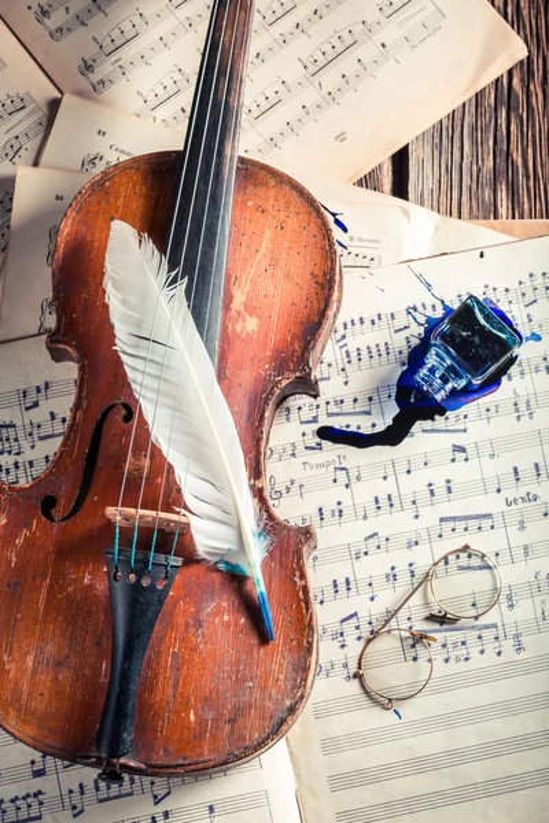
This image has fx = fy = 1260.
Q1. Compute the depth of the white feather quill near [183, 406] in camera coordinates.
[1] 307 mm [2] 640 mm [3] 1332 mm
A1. 2

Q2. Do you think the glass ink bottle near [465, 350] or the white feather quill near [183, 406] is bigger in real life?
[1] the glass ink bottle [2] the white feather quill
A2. 2

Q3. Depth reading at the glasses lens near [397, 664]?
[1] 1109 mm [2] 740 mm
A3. 2

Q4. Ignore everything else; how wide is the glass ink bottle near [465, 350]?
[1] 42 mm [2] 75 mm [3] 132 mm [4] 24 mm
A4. 1

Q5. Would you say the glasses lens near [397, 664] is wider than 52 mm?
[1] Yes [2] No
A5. 2

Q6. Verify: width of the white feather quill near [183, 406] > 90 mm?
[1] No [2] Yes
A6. 1

